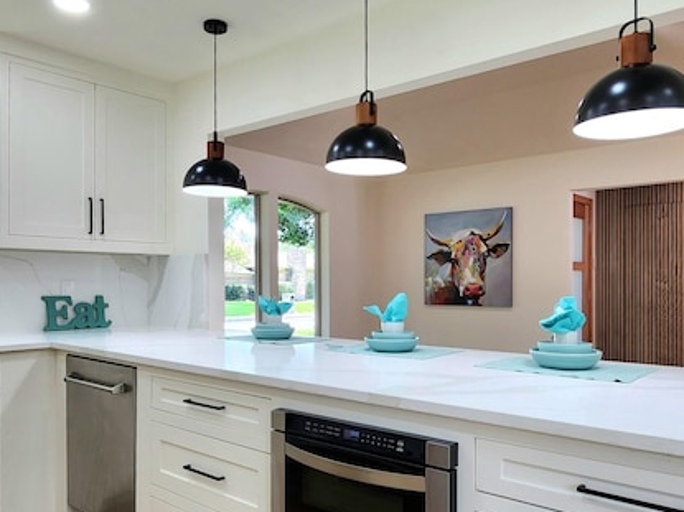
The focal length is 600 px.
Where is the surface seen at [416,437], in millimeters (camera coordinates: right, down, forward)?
(188, 461, 1498)

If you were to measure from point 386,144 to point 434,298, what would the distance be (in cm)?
442

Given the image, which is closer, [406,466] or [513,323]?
[406,466]

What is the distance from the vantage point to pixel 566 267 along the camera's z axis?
5.63m

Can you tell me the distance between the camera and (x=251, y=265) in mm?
5612

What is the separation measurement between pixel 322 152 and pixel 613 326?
3.81 m

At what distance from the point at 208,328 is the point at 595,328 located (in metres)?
4.71

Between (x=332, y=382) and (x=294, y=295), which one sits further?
(x=294, y=295)

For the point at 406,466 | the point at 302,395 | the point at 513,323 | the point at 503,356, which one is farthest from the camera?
the point at 513,323

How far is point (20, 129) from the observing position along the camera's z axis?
3.18m

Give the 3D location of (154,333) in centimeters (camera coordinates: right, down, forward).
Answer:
(-109, 45, 347)

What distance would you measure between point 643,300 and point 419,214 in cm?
259

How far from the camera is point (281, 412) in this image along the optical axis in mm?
1820

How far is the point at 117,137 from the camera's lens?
11.8 ft

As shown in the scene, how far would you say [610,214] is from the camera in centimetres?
686

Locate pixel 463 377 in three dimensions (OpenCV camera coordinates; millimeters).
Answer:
(377, 378, 1839)

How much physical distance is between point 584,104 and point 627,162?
4147 mm

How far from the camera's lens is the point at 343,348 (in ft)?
8.63

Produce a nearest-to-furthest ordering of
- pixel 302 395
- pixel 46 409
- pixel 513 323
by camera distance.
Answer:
pixel 302 395
pixel 46 409
pixel 513 323

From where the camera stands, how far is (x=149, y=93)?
12.3ft

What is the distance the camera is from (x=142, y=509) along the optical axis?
2.37 metres

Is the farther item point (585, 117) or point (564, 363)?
point (564, 363)

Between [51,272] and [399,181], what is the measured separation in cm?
420
